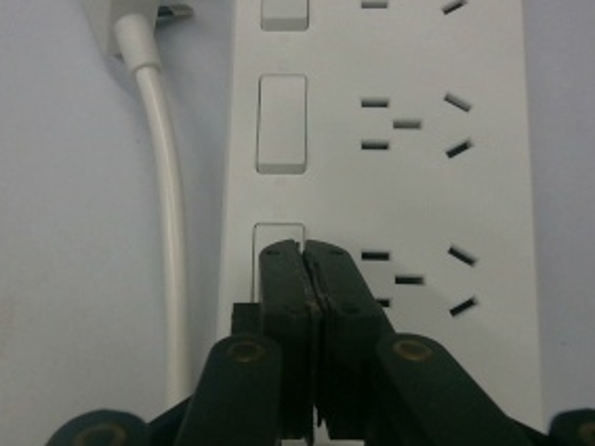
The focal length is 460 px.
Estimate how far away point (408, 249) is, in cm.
12.4
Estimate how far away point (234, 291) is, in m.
0.12
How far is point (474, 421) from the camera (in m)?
0.05
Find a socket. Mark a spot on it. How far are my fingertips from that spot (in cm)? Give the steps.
Where the fingertips would meet: pixel (296, 278), depth ≈ 11.2 cm
Socket: pixel (406, 188), depth ≈ 12.7 cm
Forward = object depth - fingertip depth = 12.7 - 11.2 = 1.5 cm
Right of the fingertips ≈ 3.2 cm
Down from the fingertips ≈ -2.4 cm
Straight-line distance = sqrt(forward^2 + right^2 + down^2) = sqrt(1.5^2 + 3.2^2 + (-2.4)^2) = 4.3 cm
